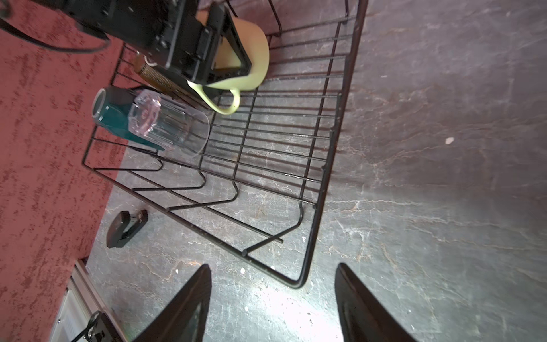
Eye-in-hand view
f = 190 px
distant one of the spot at pixel (424, 107), the spot at pixel (114, 126) = the spot at pixel (114, 126)
distance camera to the spot at pixel (441, 15) = 22 cm
nearer of the spot at pixel (458, 35) and the spot at pixel (144, 291) = the spot at pixel (458, 35)
the spot at pixel (220, 133) depth value = 35 cm
